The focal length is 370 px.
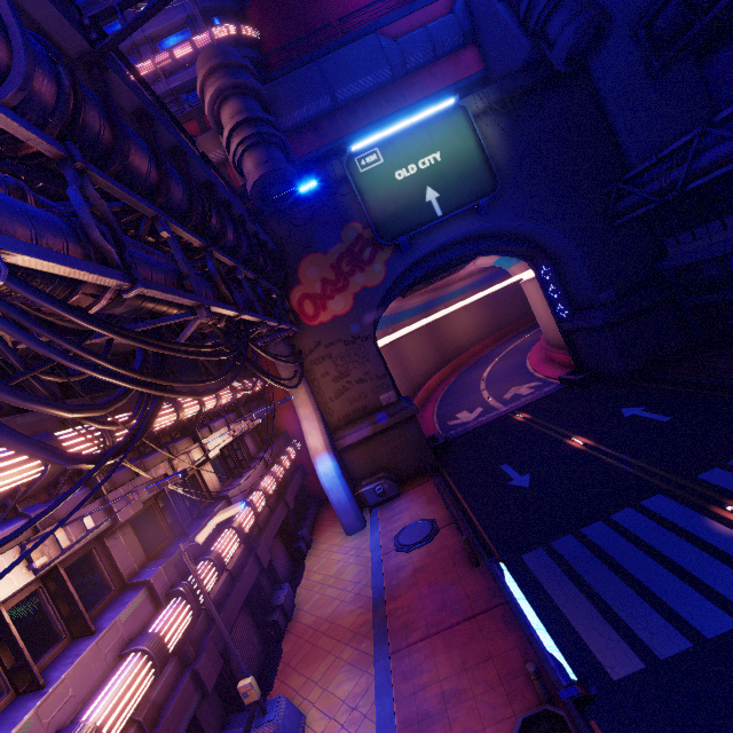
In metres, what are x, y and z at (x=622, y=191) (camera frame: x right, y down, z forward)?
(14.73, -10.05, 21.09)

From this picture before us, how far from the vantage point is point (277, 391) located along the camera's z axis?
946 inches

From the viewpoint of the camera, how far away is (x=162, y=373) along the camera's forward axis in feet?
24.3

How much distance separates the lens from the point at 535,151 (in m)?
21.3

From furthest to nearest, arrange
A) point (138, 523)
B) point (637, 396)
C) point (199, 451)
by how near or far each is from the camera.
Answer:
point (637, 396) > point (199, 451) > point (138, 523)

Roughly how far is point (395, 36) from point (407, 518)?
93.3 ft

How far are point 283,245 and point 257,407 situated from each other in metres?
9.72

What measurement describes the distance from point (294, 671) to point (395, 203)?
70.2ft

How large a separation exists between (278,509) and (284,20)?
126 feet

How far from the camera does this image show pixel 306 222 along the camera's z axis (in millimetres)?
20922

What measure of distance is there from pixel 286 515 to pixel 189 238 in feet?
46.6

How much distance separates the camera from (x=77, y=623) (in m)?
7.52

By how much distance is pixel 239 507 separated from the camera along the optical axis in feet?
28.6

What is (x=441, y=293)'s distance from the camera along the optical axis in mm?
51469

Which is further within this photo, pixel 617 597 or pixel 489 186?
pixel 489 186

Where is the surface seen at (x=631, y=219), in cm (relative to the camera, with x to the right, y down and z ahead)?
(1561, -866, 2158)

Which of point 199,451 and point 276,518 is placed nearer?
point 199,451

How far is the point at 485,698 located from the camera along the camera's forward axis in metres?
8.24

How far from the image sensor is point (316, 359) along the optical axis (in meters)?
21.9

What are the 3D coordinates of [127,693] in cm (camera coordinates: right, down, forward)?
(-433, 594, 665)

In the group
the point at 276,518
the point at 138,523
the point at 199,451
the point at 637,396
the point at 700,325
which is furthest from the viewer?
the point at 700,325

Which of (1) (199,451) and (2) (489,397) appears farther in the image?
(2) (489,397)

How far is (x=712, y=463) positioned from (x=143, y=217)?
18572mm
